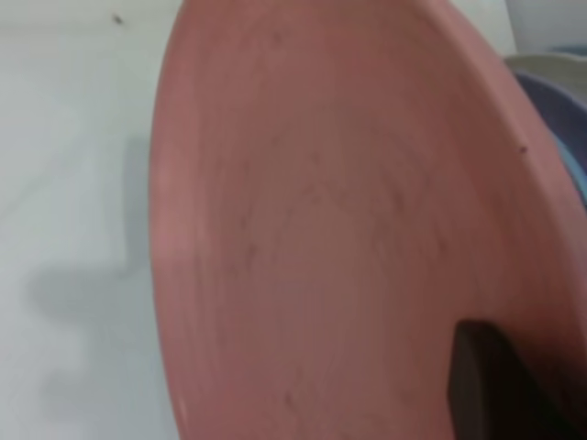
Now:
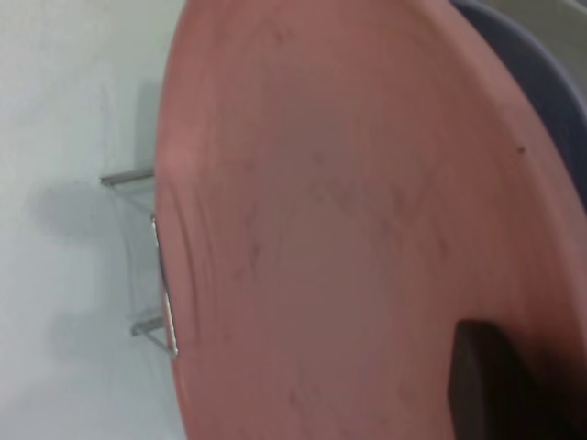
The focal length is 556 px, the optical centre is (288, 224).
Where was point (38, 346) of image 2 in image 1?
[162, 387]
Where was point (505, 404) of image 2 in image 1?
on the gripper
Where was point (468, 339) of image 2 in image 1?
on the gripper
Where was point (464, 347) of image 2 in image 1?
on the gripper
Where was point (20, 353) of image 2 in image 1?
[149, 394]
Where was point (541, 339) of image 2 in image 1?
on the gripper
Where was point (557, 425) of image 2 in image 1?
on the gripper
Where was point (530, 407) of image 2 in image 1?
on the gripper
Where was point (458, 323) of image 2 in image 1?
on the gripper
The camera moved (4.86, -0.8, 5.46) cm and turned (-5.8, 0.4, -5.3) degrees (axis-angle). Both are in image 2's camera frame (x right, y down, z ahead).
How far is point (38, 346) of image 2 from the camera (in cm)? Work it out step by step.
Match in image 1: (162, 387)
Lens distortion: small
Without the rotation = (162, 387) rotated by (5.8, -0.4, 5.3) degrees = (149, 316)
Parallax in x = 149 - 38 = 111 px
Pixels from centre = 149 - 288 = -139 px
Depth = (focal length · move right - pixels from centre · move ahead) / parallax = (556 · 4.86 - (-139) · 5.46) / 111 = (2702.16 - (-758.94)) / 111 = 3461.1 / 111 = 31.2 cm
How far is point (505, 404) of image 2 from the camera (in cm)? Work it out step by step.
Match in image 1: it moves with the camera, so can't triangulate
Estimated depth ≈ 9.2 cm
